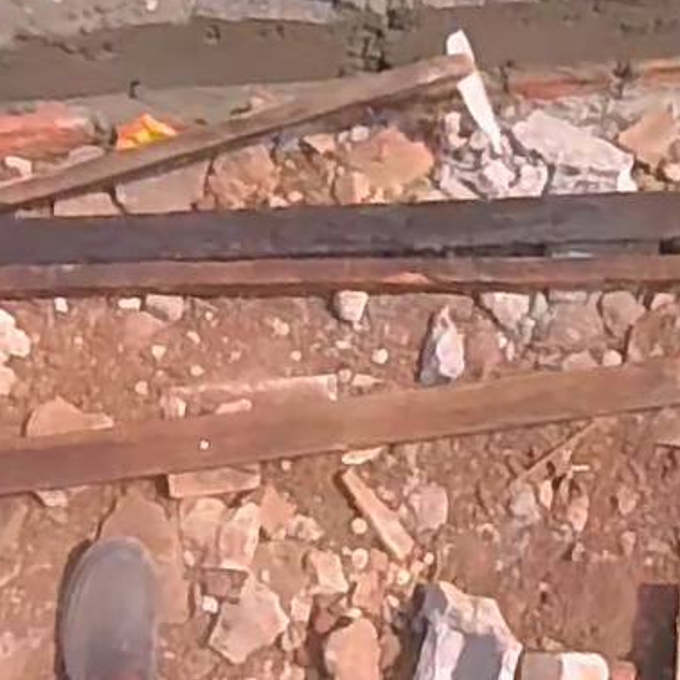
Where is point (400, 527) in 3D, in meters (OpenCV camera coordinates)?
(0.074, 0.231, 1.344)

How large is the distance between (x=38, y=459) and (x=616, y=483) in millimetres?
713

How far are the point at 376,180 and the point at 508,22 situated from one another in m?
0.260

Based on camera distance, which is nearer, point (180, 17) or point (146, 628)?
point (146, 628)

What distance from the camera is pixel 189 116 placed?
1465 mm

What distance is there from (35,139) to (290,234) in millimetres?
361

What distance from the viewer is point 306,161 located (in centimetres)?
147.7

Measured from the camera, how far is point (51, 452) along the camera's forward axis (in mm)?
1174

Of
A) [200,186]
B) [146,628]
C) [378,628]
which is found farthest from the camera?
[200,186]

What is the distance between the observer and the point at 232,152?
4.765ft

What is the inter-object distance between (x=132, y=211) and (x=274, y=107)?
8.81 inches

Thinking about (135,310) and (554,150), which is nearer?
(135,310)

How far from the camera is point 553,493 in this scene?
1.376 m

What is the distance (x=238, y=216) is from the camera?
1.375 meters

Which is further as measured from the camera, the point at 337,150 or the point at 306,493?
the point at 337,150

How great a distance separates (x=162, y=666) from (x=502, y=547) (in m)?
0.439

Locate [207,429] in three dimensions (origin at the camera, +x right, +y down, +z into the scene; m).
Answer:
(-0.141, 0.096, 1.184)

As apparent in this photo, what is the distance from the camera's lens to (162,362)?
1.338 meters

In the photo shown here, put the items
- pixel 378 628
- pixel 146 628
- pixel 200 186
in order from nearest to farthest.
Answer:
1. pixel 146 628
2. pixel 378 628
3. pixel 200 186

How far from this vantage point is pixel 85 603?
1191 mm

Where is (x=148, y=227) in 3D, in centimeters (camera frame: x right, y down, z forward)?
(-23.3, -13.5, 137.2)

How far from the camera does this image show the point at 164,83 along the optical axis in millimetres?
1441

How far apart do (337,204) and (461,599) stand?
52.3cm
